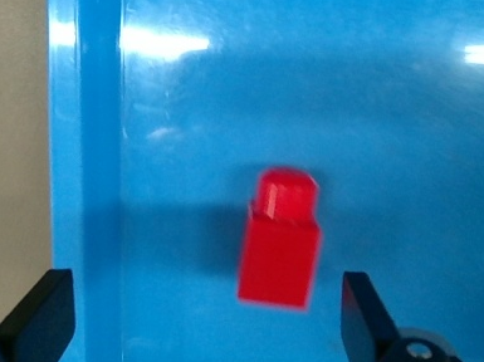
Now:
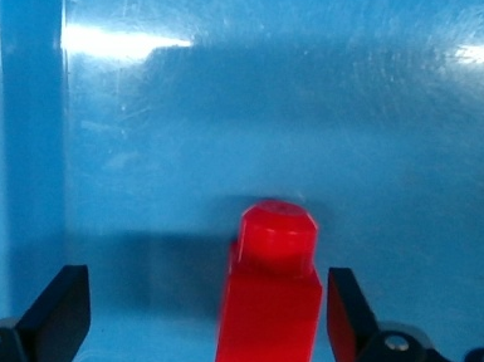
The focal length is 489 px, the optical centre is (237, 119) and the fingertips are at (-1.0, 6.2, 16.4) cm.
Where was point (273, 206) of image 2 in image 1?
[283, 170]
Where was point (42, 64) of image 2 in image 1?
[106, 60]
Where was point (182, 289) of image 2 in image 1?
[212, 237]
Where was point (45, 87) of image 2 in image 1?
[109, 77]
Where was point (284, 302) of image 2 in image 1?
[291, 241]
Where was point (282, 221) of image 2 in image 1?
[290, 181]
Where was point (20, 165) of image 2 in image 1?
[91, 136]
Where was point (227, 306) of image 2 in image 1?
[247, 244]
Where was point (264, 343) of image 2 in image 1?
[276, 272]
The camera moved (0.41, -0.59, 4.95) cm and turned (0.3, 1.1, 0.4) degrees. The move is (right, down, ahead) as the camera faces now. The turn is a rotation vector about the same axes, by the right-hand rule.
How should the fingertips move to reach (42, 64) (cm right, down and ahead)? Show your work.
Same point in image 1: (106, 60)
Lens distortion: small
Corrected for the turn = (106, 60) rotated by (-0.3, -1.1, -0.4) degrees = (96, 63)
Disparity in x = 96 − 42 = 54 px
Pixels from centre = 96 − 237 = -141 px
Depth = (focal length × move right − pixels from centre × move ahead) / disparity = (489 × 0.41 − (-141) × 4.95) / 54 = (200.49 − (-697.95)) / 54 = 898.44 / 54 = 16.6 cm
Right of the camera = (x − centre x) × depth / focal length = (42 − 237) × 16.6 / 489 = -6.6 cm
Down from the camera = (y − centre y) × depth / focal length = (64 − 119) × 16.6 / 489 = -1.9 cm
From the fingertips = (right, down, depth) − fingertips = (-6.6, -1.9, 16.6) − (-1.0, 6.2, 16.4) = (-5.6, -8.1, 0.2) cm
Between the fingers? no
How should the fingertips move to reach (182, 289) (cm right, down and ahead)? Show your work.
Same point in image 1: (212, 237)
Lens distortion: small
Corrected for the turn = (212, 237) rotated by (-0.3, -1.1, -0.4) degrees = (203, 240)
Disparity in y = 240 − 289 = -49 px
Pixels from centre = 240 − 119 = 121 px
Depth = (focal length × move down − pixels from centre × move ahead) / disparity = (489 × (-0.59) − 121 × 4.95) / (-49) = (-288.51 − 598.95) / (-49) = -887.46 / (-49) = 18.1 cm
Right of the camera = (x − centre x) × depth / focal length = (182 − 237) × 18.1 / 489 = -2.0 cm
Down from the camera = (y − centre y) × depth / focal length = (289 − 119) × 18.1 / 489 = 6.3 cm
From the fingertips = (right, down, depth) − fingertips = (-2.0, 6.3, 18.1) − (-1.0, 6.2, 16.4) = (-1.0, 0.1, 1.7) cm
Between the fingers? no
